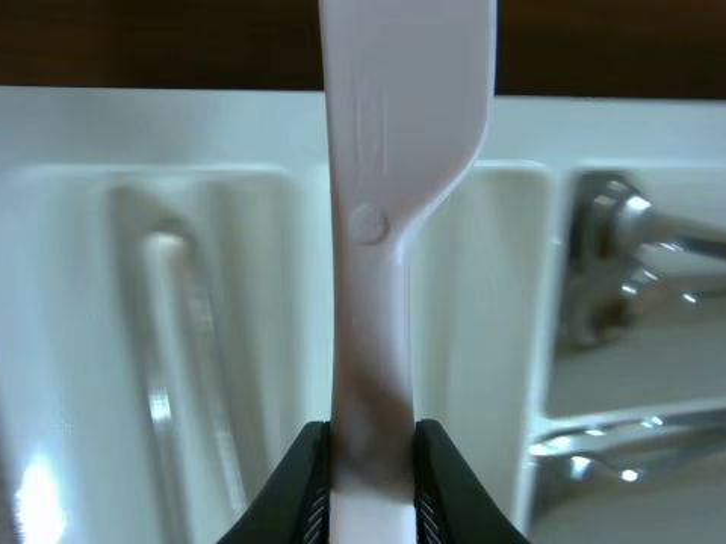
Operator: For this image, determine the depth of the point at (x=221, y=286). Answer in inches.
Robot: 7.8
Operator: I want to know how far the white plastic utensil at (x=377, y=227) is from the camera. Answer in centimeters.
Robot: 7.8
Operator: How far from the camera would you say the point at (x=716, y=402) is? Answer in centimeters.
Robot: 25.4
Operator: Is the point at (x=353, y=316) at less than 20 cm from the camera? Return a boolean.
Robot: true
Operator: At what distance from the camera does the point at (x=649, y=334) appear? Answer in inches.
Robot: 9.2
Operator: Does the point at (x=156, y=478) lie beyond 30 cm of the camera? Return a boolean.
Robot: false
